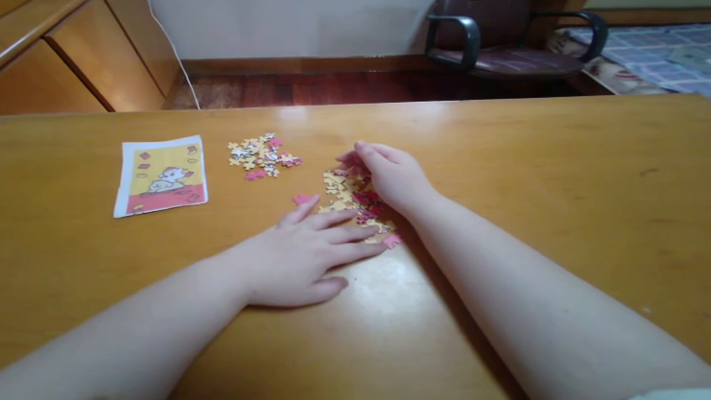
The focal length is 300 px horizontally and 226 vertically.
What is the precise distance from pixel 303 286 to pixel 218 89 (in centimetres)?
170.4

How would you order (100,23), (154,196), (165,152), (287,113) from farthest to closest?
(100,23)
(287,113)
(165,152)
(154,196)

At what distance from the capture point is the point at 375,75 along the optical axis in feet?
5.729

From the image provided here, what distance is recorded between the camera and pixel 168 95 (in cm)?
126.6

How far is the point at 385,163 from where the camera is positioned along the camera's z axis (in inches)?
13.21

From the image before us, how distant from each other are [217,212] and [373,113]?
0.322m

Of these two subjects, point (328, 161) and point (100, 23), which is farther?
point (100, 23)

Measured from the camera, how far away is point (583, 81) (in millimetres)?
1439

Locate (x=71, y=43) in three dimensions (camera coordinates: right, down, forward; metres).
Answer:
(-0.785, -0.564, 0.622)

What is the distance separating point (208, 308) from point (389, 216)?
22.3 centimetres

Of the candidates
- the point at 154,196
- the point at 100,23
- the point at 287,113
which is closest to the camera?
the point at 154,196

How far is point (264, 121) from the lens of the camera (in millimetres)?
450

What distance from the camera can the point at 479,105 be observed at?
0.522 m

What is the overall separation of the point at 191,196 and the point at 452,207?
0.301 metres

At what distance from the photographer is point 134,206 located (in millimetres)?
338

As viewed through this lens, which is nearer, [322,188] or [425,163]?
[322,188]

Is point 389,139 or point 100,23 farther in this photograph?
point 100,23

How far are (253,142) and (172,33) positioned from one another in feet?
4.583

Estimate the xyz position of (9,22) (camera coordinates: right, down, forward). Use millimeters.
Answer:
(-834, -555, 501)

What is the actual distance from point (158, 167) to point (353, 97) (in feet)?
4.715

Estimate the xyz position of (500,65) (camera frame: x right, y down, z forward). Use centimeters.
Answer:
(58.8, -72.0, 119.1)

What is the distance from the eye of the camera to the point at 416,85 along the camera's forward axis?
5.661 ft

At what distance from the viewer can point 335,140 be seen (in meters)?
0.438
